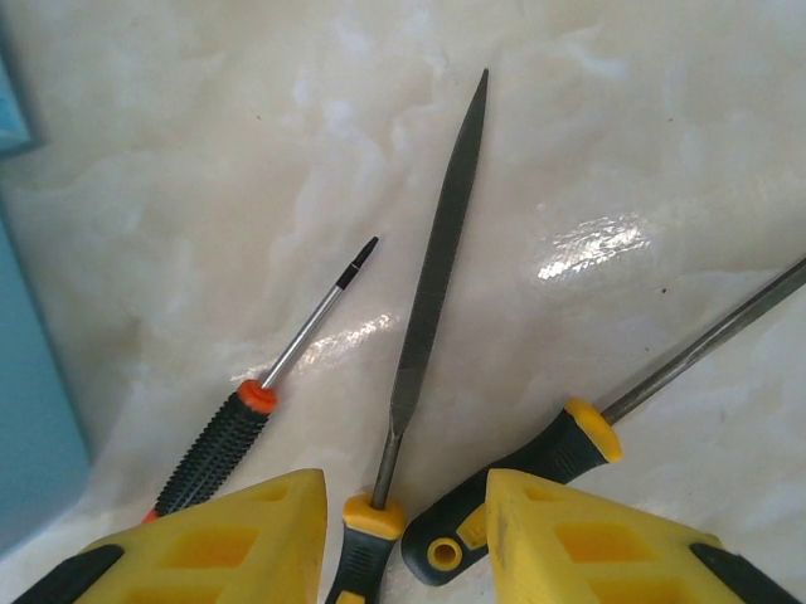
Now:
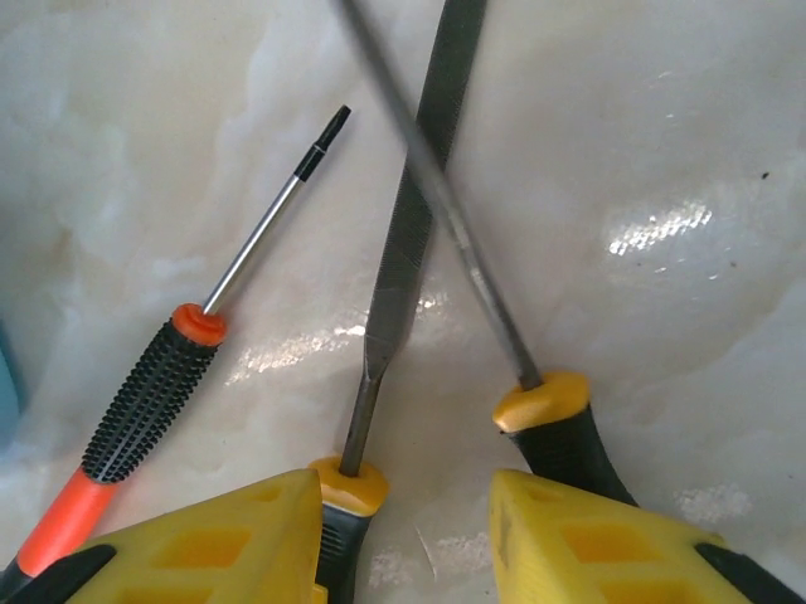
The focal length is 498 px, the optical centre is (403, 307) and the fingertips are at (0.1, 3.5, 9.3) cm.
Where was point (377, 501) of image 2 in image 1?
[401, 528]
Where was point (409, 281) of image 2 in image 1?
[423, 363]
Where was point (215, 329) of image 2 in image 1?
[271, 399]
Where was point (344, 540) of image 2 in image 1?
[376, 559]
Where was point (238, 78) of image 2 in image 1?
[288, 207]
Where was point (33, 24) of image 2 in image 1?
[117, 157]
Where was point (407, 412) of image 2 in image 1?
[422, 459]
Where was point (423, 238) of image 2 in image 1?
[433, 331]
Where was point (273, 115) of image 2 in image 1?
[317, 236]
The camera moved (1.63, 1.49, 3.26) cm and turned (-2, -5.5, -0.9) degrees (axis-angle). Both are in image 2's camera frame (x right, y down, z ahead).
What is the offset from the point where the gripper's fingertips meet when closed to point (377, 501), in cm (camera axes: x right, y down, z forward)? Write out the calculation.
Same point in image 1: (401, 528)
Lens distortion: small
With the camera's turn undone = (401, 528) rotated by (2, 5.5, 0.9) degrees = (445, 509)
Disparity in x = 445 − 377 = 68 px
Pixels from centre = 445 − 403 = 42 px
Depth = (focal length × move right − pixels from centre × move ahead) / disparity = (498 × 1.63 − 42 × 3.26) / 68 = (811.74 − 136.92) / 68 = 674.82 / 68 = 9.9 cm
Right of the camera = (x − centre x) × depth / focal length = (377 − 403) × 9.9 / 498 = -0.5 cm
Down from the camera = (y − centre y) × depth / focal length = (501 − 307) × 9.9 / 498 = 3.9 cm
From the fingertips = (right, down, depth) − fingertips = (-0.5, 3.9, 9.9) − (0.1, 3.5, 9.3) = (-0.6, 0.4, 0.6) cm
Is that point where the fingertips would close? yes
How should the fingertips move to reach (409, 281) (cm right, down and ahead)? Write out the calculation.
Same point in image 1: (423, 363)
Lens distortion: small
With the camera's turn undone = (423, 363) rotated by (2, 5.5, 0.9) degrees = (470, 347)
Disparity in y = 347 − 281 = 66 px
Pixels from centre = 347 − 307 = 40 px
Depth = (focal length × move down − pixels from centre × move ahead) / disparity = (498 × 1.49 − 40 × 3.26) / 66 = (742.02 − 130.4) / 66 = 611.62 / 66 = 9.3 cm
Right of the camera = (x − centre x) × depth / focal length = (409 − 403) × 9.3 / 498 = 0.1 cm
Down from the camera = (y − centre y) × depth / focal length = (281 − 307) × 9.3 / 498 = -0.5 cm
From the fingertips = (right, down, depth) − fingertips = (0.1, -0.5, 9.3) − (0.1, 3.5, 9.3) = (0.0, -4.0, 0.0) cm
Is that point where the fingertips would close? no
